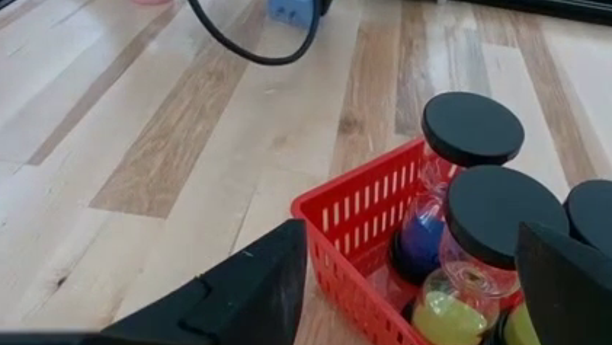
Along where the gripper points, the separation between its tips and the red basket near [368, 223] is 14.1cm.
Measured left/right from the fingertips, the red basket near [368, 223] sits 1.1cm to the left.
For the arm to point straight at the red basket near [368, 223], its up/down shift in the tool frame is 7.2cm down.
